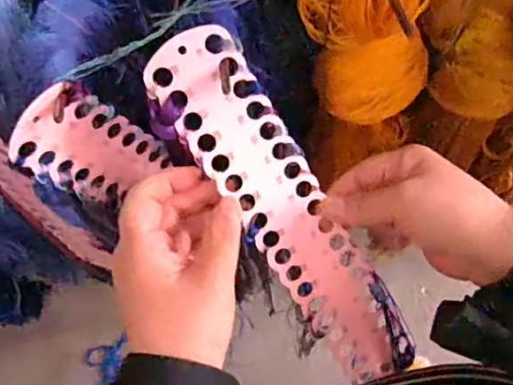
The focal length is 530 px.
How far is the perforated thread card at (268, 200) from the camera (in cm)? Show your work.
Endpoints: (172, 37), (396, 372)
True span ≈ 27.3 cm
Span in the image = √((396 - 172)² + (372 - 37)²) = 403 px
Distance = focal length × true span / span in the image = 530 × 27.3 / 403 = 35.9 cm
